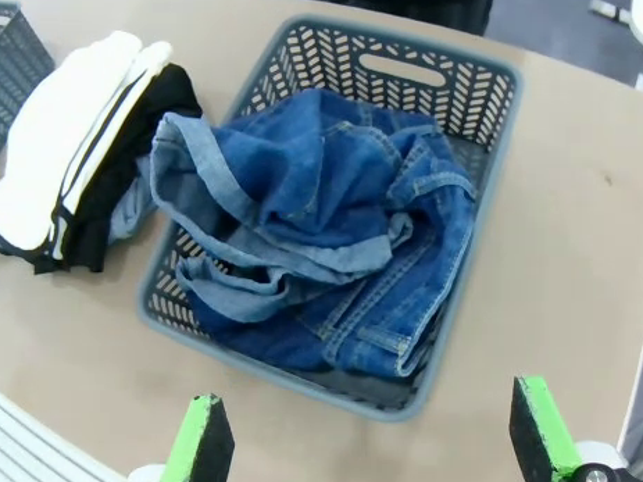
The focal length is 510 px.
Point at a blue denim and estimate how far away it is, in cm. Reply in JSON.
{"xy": [385, 228], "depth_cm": 42.4}
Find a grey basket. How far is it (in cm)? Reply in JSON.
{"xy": [314, 52], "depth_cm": 45.4}
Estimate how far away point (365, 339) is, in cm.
34.2
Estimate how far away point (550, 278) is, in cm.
46.8
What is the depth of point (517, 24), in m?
1.674
